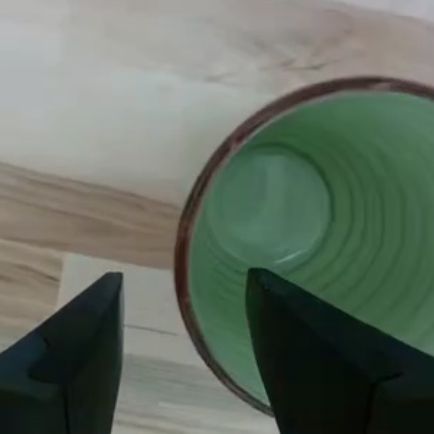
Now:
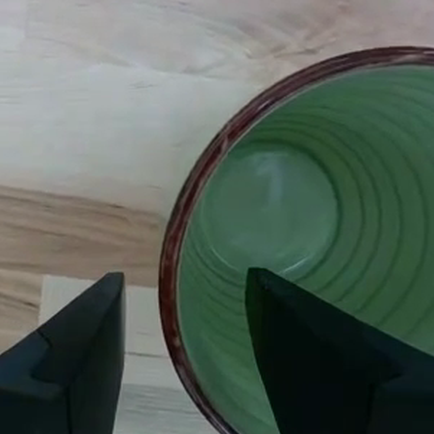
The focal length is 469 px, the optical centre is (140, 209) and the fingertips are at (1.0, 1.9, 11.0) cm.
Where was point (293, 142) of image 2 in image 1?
[295, 147]
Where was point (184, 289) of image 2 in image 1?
[195, 273]
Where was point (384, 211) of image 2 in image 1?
[369, 214]
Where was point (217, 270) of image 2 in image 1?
[223, 258]
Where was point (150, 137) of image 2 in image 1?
[168, 136]
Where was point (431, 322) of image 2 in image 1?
[398, 309]
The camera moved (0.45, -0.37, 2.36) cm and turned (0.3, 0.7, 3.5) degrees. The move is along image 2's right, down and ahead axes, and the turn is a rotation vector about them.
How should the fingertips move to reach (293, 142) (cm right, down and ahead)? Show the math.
Match in image 1: (295, 147)
Lens distortion: small
Without the rotation = (295, 147) rotated by (-0.3, -0.7, -3.5) degrees = (285, 141)
Disparity in x = 285 - 293 = -8 px, too small to triangulate
Depth by eye: about 18.0 cm
Right of the camera = (x - centre x) * depth / focal length = (293 - 140) * 18.0 / 469 = 5.9 cm
Down from the camera = (y - centre y) * depth / focal length = (142 - 209) * 18.0 / 469 = -2.6 cm
Offset = (right, down, depth) - fingertips = (5.9, -2.6, 18.0) - (1.0, 1.9, 11.0) = (4.9, -4.5, 7.0) cm
Would closing now pinch that exact spot? no
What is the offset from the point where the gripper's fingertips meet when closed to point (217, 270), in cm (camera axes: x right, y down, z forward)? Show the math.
Match in image 1: (223, 258)
Lens distortion: small
Without the rotation = (223, 258) rotated by (-0.3, -0.7, -3.5) degrees = (220, 255)
Disparity in y = 255 - 270 = -15 px
Pixels from centre = 255 - 209 = 46 px
Depth = (focal length * move down - pixels from centre * move ahead) / disparity = (469 * (-0.37) - 46 * 2.36) / (-15) = (-173.53 - 108.56) / (-15) = -282.09 / (-15) = 18.8 cm
Right of the camera = (x - centre x) * depth / focal length = (217 - 140) * 18.8 / 469 = 3.1 cm
Down from the camera = (y - centre y) * depth / focal length = (270 - 209) * 18.8 / 469 = 2.4 cm
Offset = (right, down, depth) - fingertips = (3.1, 2.4, 18.8) - (1.0, 1.9, 11.0) = (2.1, 0.5, 7.8) cm
Would closing now pinch that exact spot? no
